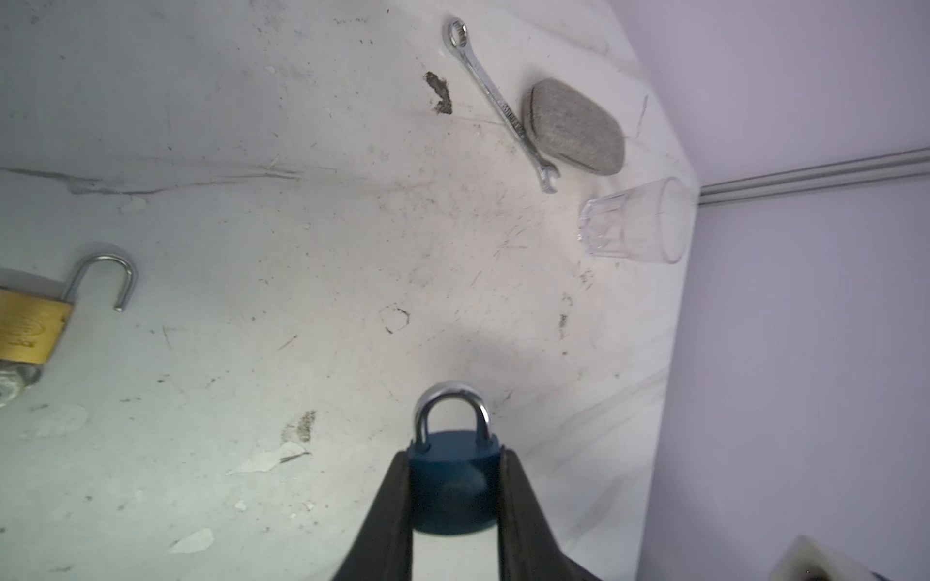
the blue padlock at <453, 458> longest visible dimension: 39 mm.
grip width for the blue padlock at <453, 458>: 24 mm.
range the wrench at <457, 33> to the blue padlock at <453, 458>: 294 mm.
